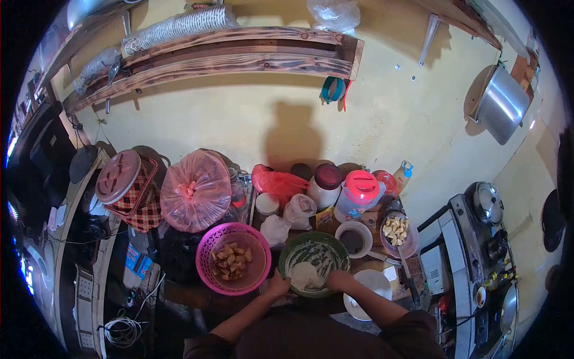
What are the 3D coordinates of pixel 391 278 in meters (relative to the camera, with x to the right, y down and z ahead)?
(0.407, 0.419, 0.581)

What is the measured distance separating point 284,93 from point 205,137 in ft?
1.239

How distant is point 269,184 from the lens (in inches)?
26.61

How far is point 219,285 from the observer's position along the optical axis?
50.8cm

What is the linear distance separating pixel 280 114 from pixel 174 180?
0.450 metres

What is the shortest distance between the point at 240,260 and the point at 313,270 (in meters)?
0.270

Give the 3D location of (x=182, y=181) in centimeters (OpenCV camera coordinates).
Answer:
(-39.1, 2.2, 58.3)

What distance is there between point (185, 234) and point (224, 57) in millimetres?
571

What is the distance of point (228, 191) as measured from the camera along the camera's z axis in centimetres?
63.7

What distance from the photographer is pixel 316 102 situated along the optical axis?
568mm

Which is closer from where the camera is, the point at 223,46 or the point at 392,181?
the point at 223,46

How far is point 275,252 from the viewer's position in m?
0.581

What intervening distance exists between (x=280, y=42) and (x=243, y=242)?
66.2 cm

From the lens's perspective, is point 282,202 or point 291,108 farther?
point 282,202

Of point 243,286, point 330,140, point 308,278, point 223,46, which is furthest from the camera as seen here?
point 330,140

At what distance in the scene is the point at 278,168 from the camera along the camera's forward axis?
811 millimetres

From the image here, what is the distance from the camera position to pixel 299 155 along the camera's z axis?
2.512 feet

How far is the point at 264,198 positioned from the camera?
0.697 m

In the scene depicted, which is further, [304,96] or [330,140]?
[330,140]

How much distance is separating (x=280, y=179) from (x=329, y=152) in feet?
0.786

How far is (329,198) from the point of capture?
2.345ft

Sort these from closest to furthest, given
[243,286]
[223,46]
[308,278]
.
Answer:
[223,46], [243,286], [308,278]

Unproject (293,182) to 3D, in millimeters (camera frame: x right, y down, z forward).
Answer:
(10, 28, 670)
